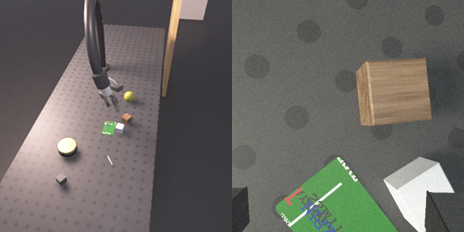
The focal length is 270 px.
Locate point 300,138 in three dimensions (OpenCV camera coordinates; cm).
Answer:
(-3.2, 1.5, 18.0)

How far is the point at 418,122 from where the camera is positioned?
0.630 feet

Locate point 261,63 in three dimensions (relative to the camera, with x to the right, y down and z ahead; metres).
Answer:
(-0.057, -0.035, 0.178)

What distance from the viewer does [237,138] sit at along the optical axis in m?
0.175

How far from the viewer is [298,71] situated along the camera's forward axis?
18.1 centimetres

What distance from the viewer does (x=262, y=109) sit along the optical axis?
0.582ft

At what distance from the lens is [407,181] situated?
0.525ft

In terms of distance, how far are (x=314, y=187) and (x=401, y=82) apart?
90 millimetres

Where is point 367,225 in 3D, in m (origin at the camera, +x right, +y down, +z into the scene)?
(0.014, 0.076, 0.184)

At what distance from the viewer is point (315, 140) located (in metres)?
0.182

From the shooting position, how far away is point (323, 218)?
7.09 inches

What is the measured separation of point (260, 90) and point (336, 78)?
51 mm

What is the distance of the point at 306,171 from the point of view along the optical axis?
180 mm

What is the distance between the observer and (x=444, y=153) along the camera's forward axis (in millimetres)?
194

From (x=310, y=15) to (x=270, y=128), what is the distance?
81mm
